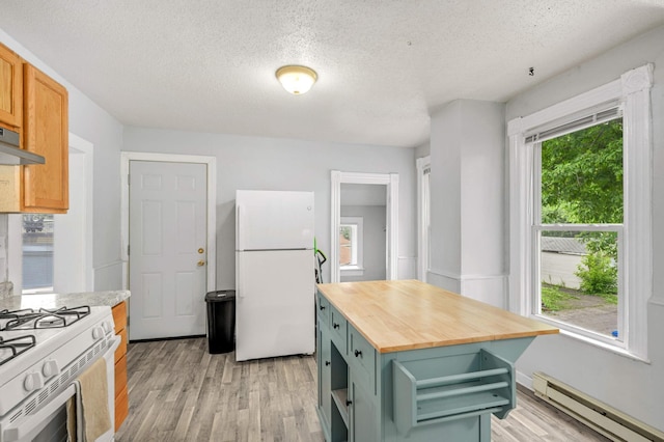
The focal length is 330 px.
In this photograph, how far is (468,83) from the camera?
255cm

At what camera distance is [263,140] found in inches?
160

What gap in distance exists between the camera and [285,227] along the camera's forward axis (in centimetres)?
324

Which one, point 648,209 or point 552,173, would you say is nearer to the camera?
point 648,209

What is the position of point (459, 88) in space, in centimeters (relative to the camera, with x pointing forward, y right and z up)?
(265, 103, 107)

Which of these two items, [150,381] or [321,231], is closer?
[150,381]

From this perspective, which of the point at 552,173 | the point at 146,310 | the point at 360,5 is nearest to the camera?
the point at 360,5

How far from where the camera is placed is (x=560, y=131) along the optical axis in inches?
97.3

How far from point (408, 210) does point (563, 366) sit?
2592 millimetres

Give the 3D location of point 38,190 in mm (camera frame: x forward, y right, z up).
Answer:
(1835, -1648, 172)

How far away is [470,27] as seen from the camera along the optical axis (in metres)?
1.83

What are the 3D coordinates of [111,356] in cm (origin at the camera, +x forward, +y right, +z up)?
(169, -114, -70)

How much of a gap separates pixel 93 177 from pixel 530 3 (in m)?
3.47

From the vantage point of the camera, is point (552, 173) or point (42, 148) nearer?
point (42, 148)

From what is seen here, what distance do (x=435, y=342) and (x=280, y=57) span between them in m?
1.94

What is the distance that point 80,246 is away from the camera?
276cm

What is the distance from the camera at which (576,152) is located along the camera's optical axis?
2.41 m

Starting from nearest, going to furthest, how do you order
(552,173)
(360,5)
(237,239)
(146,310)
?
(360,5), (552,173), (237,239), (146,310)

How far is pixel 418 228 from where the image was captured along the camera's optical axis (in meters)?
4.46

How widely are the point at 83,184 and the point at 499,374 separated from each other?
3.29 metres

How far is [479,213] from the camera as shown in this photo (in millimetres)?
2891

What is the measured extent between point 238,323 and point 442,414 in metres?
2.43

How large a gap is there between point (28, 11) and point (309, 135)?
2.64 metres
